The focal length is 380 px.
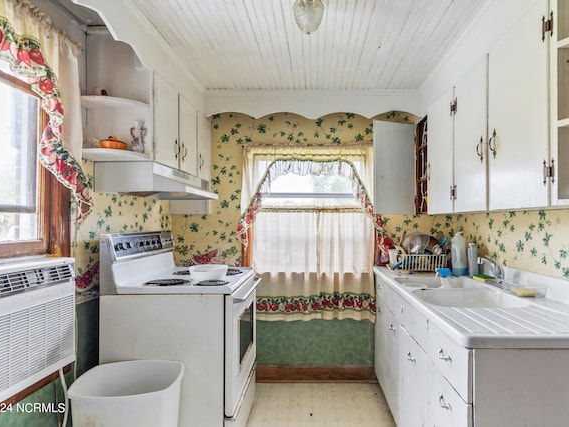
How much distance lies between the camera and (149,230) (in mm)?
2779

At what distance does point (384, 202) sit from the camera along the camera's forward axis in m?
2.87

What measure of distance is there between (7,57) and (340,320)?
107 inches

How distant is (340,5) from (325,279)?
80.9 inches

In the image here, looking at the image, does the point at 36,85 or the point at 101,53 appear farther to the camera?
the point at 101,53

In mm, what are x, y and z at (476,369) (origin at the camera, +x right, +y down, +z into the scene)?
(616, 500, 1187)

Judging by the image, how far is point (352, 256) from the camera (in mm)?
3115

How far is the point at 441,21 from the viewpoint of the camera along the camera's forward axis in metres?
1.92

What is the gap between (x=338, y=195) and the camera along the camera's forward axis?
3149 mm

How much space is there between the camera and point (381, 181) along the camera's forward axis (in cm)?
288

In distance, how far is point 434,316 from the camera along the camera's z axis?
1.45 m

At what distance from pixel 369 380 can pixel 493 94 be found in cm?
239

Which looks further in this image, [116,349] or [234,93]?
[234,93]

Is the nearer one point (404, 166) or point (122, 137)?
point (122, 137)

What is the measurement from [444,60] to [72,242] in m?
2.38

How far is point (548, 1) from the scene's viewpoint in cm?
129

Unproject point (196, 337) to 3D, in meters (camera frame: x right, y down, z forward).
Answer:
(-0.45, 0.64, 1.96)

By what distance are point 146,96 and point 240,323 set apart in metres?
1.36

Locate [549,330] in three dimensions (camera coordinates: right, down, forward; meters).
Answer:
(0.88, 0.39, 1.22)

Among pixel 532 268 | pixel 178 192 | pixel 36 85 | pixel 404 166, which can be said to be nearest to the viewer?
pixel 36 85

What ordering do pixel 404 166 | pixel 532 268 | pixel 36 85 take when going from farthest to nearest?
1. pixel 404 166
2. pixel 532 268
3. pixel 36 85

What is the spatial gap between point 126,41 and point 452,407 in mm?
2089

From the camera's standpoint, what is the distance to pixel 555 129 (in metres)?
1.26
